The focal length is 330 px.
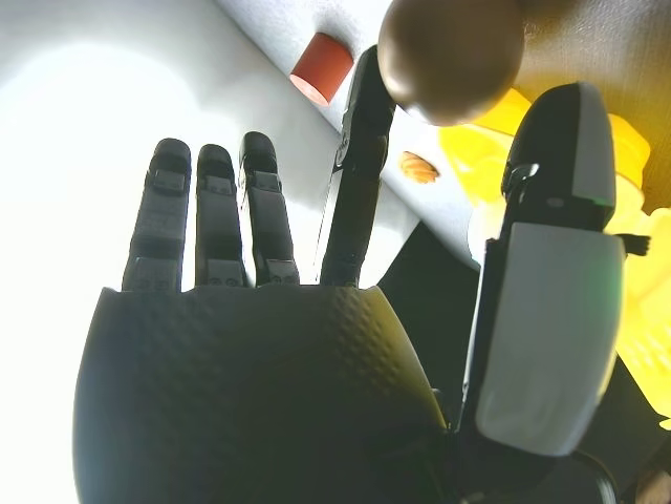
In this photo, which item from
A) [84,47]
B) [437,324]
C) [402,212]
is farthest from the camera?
[437,324]

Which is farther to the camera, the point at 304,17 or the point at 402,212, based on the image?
the point at 402,212

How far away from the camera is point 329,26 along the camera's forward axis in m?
0.191

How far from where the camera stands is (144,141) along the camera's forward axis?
27.8 centimetres

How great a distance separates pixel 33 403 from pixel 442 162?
444 mm

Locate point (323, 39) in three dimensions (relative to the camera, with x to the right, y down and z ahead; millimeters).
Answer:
(-9, -135, 198)

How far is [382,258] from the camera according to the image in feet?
1.944

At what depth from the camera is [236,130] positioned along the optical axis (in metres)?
0.319

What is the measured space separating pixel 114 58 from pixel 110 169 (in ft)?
0.282

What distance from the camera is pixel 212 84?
0.289 meters

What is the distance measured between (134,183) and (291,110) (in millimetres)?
169

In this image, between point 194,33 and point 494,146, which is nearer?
point 494,146

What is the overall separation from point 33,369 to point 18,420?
0.060 meters

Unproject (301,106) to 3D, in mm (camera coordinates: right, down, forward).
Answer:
(-40, -165, 351)

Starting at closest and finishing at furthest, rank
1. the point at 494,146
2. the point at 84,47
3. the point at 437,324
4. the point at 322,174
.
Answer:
1. the point at 494,146
2. the point at 84,47
3. the point at 322,174
4. the point at 437,324

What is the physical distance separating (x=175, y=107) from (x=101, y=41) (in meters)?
0.066

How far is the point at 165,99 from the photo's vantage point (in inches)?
10.80

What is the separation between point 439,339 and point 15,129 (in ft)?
2.721

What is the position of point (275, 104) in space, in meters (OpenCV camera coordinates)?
(-0.064, -0.158, 0.332)

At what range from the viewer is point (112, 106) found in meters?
0.257

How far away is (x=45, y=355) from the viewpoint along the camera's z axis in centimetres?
29.8

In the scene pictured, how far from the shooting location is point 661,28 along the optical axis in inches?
3.43

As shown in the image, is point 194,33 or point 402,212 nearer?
point 194,33
